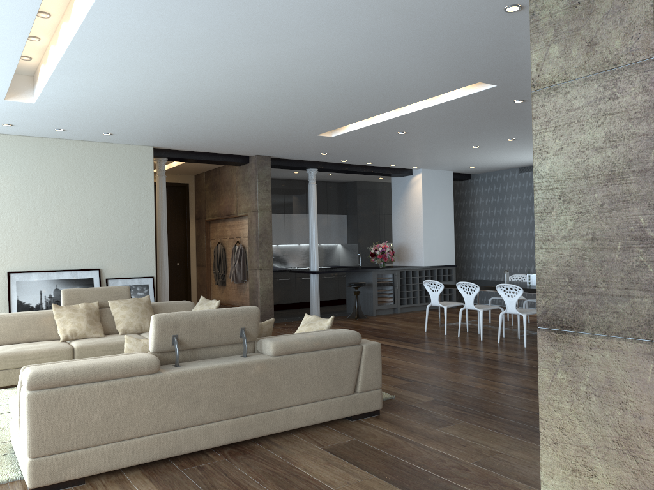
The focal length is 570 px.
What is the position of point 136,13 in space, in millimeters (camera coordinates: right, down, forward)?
(-1299, -1588, 3873)

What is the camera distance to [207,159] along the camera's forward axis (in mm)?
9553

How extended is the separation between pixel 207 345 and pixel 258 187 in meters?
6.03

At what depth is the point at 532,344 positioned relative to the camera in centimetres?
762

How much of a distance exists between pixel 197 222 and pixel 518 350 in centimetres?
736

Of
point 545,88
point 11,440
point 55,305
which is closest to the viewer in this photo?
point 545,88

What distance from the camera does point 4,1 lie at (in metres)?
3.65

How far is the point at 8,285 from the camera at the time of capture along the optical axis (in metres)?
7.58

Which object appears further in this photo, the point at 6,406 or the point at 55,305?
the point at 55,305

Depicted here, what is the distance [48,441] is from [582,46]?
3350 millimetres

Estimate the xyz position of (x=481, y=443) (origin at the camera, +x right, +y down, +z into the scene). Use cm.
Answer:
(106, 136, 388)

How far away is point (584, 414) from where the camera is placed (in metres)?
2.23

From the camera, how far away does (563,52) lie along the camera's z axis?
228cm

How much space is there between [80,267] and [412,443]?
6009 mm

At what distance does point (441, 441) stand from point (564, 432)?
5.72ft

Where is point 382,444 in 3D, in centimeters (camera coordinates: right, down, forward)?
(38, 137, 390)

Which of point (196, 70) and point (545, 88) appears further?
point (196, 70)

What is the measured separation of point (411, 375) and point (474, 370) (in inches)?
28.9

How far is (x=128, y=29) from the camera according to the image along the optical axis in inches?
163

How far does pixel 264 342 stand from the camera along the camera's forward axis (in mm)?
4143

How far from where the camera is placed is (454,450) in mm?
3746

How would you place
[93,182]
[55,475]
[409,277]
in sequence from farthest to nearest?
[409,277], [93,182], [55,475]

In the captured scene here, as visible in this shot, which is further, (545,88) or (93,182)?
(93,182)
